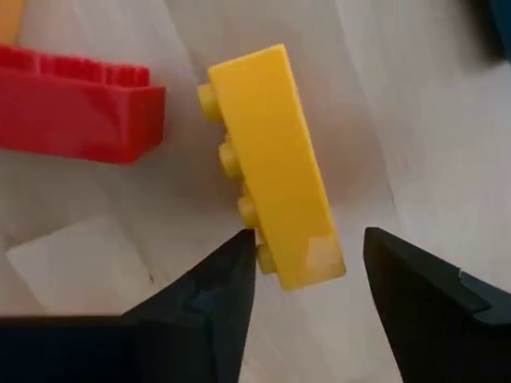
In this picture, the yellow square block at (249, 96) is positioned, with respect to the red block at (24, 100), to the right.
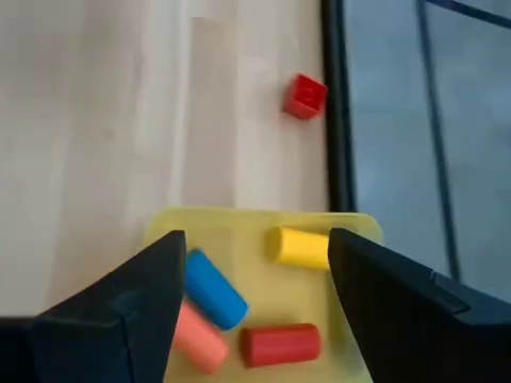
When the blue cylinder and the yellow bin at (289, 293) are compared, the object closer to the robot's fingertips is the blue cylinder.
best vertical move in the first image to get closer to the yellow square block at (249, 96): up
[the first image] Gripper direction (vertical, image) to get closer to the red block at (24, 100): up.
